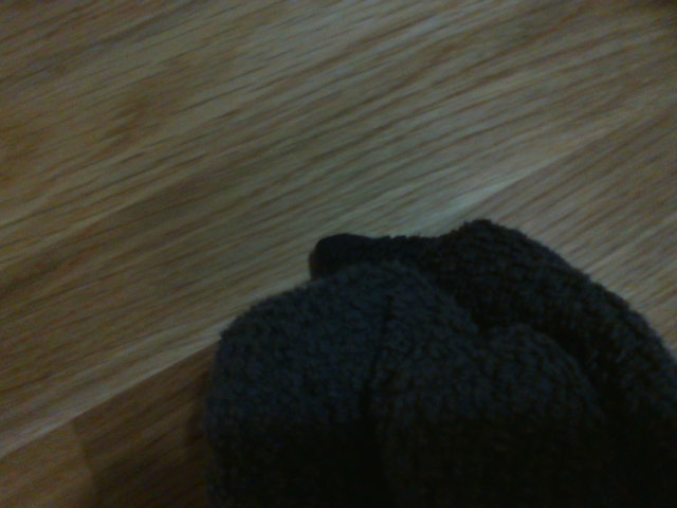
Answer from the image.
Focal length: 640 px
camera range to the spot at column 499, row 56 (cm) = 16
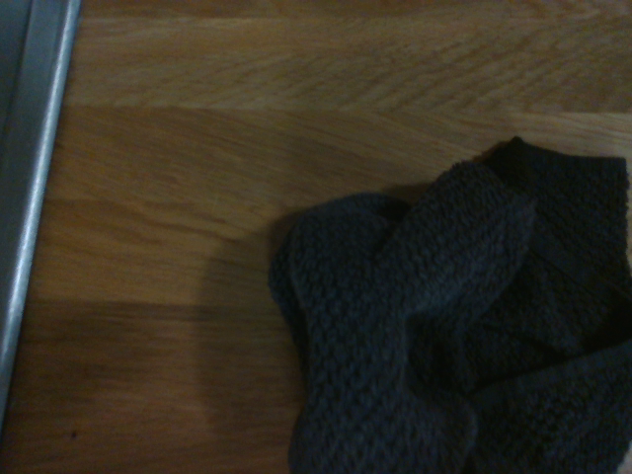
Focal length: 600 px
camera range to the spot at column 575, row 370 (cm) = 24
